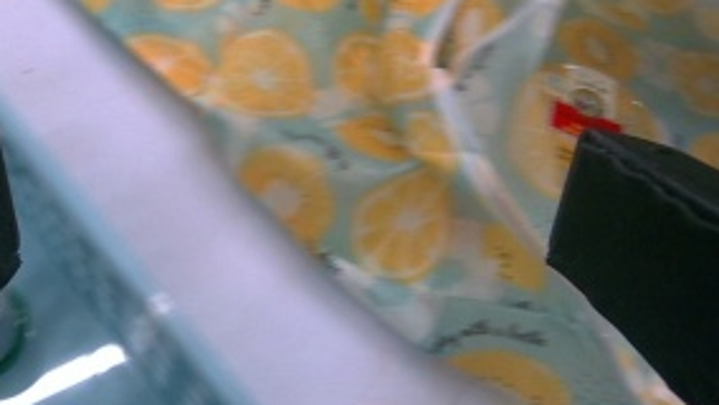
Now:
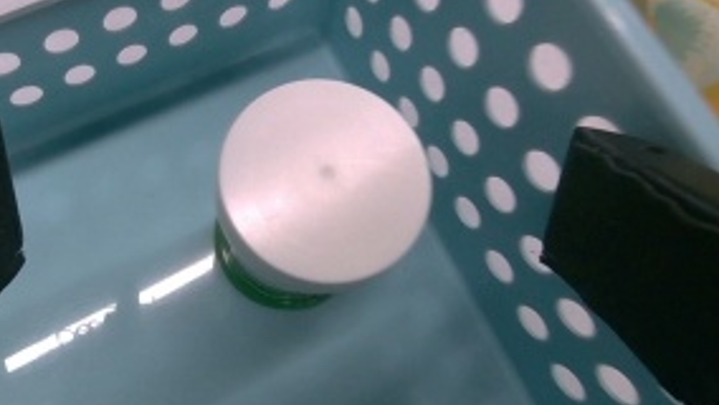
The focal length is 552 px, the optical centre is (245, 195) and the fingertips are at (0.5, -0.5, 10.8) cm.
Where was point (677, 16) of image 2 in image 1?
[216, 121]
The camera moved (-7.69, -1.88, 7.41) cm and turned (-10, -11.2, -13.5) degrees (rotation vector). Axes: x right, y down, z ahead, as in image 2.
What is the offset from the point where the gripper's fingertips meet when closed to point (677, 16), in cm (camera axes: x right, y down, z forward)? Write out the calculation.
Match in image 1: (216, 121)
Lens distortion: small
With the camera's turn undone = (216, 121) rotated by (10, 11.2, 13.5) degrees = (356, 27)
Parallax in x = 356 - 677 = -321 px
Pixels from centre = 356 - 245 = 111 px
Depth = (focal length × move right - pixels from centre × move ahead) / parallax = (552 × (-7.69) - 111 × 7.41) / (-321) = (-4244.88 - 822.51) / (-321) = -5067.39 / (-321) = 15.8 cm
Right of the camera ≈ 12.5 cm
Down from the camera ≈ -5.2 cm
From the fingertips = (right, down, depth) - fingertips = (12.5, -5.2, 15.8) - (0.5, -0.5, 10.8) = (12.0, -4.7, 5.0) cm
Between the fingers? no
